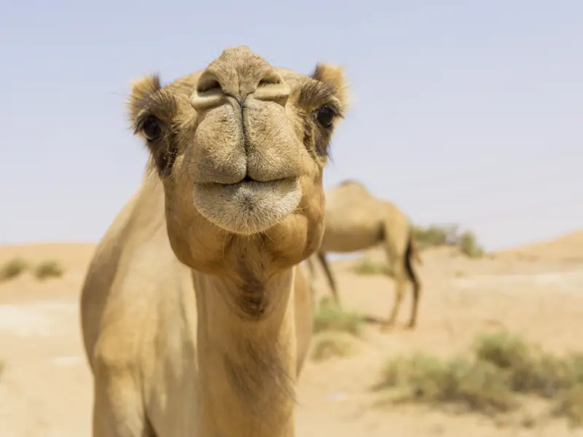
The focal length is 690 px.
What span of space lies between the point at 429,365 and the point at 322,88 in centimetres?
567

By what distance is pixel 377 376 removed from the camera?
27.1ft

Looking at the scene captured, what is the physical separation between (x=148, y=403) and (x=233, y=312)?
0.84 metres

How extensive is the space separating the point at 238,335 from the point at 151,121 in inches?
30.5

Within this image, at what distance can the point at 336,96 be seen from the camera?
98.9 inches

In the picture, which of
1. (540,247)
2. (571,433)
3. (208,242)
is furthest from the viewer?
(540,247)

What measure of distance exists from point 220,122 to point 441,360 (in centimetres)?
709

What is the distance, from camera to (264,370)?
217cm

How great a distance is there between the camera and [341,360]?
9.15 m

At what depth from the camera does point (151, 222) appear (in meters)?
3.50

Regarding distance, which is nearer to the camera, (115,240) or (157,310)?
(157,310)

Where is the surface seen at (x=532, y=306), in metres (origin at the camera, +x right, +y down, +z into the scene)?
(4.41, 1.61, 12.66)

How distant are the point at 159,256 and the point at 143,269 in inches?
3.8

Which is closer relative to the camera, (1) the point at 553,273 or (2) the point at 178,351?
(2) the point at 178,351

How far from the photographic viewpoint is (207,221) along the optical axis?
1991 mm

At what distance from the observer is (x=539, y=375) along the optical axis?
23.1ft

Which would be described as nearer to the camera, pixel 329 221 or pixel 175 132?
pixel 175 132

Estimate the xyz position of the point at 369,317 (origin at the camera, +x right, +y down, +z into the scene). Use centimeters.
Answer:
(144, 183, 1284)

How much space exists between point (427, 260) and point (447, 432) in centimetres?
2008

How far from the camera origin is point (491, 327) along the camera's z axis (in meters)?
11.3

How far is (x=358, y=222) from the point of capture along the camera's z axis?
12.8m

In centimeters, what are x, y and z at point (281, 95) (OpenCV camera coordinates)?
(-3, -34, 188)

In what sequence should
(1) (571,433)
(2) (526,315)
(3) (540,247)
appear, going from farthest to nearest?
(3) (540,247) > (2) (526,315) > (1) (571,433)
